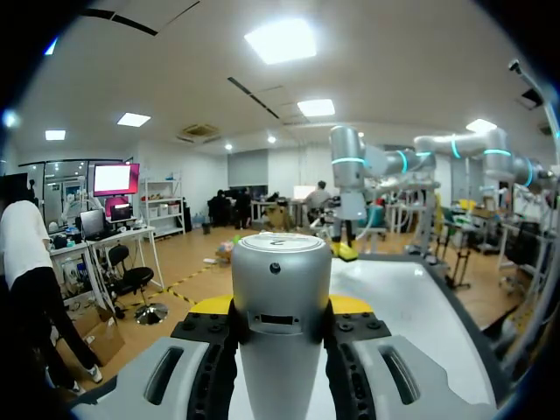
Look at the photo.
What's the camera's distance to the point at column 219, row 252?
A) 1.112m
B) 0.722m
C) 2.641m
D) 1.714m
C) 2.641m
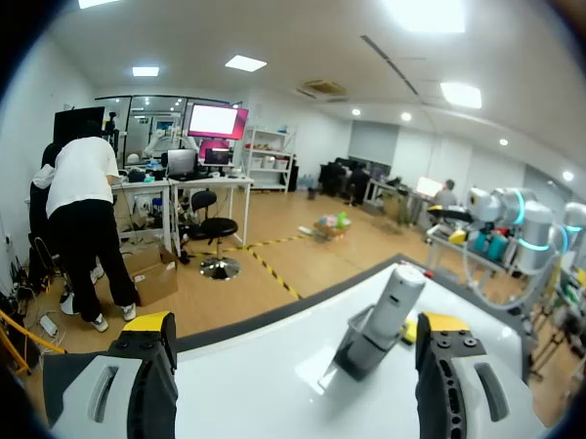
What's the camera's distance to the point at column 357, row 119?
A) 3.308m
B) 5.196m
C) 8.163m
B) 5.196m
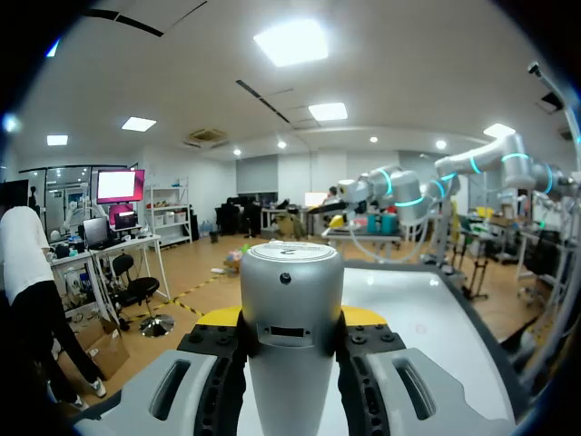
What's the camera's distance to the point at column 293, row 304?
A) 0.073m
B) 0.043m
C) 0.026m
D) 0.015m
A) 0.073m
